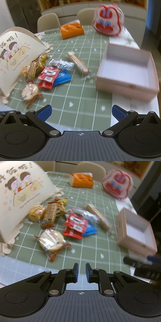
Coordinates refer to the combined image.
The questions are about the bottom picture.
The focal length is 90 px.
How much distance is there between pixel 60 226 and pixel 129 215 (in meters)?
0.36

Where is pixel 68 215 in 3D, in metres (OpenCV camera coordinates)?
(-0.043, -0.091, 0.320)

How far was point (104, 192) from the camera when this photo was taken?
58.3 centimetres

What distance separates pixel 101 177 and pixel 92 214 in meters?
0.88

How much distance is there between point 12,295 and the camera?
4.5cm

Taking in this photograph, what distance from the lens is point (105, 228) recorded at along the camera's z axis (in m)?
0.37

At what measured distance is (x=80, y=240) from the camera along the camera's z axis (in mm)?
320

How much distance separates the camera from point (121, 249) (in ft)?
1.13

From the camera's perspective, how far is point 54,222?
1.096ft

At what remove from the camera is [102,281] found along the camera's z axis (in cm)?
7.5

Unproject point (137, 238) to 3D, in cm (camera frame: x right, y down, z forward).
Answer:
(29.8, -1.8, 41.5)

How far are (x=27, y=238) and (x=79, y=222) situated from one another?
0.19 meters

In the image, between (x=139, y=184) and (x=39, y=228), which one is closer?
(x=39, y=228)

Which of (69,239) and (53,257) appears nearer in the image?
(53,257)

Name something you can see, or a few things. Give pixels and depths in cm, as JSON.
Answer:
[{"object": "round cracker pack", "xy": [52, 241], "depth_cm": 26.8}]

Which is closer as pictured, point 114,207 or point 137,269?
point 137,269

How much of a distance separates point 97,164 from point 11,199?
130.1 centimetres

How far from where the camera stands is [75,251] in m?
0.30
